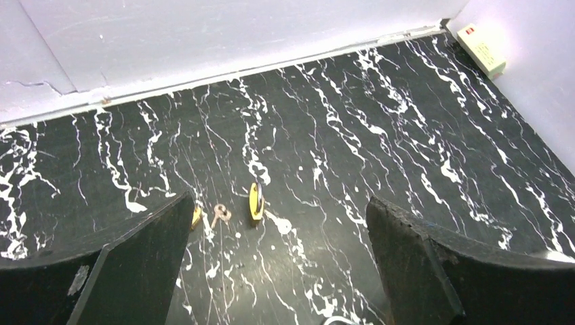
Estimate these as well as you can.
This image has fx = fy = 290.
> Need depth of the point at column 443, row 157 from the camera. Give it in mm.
498 mm
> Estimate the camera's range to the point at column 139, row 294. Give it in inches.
4.0 in
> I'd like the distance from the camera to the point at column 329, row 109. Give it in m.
0.504 m
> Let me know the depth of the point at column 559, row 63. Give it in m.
0.526 m
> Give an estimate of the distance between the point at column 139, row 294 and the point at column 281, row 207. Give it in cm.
31.7 cm
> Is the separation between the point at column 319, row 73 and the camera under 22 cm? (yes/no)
no
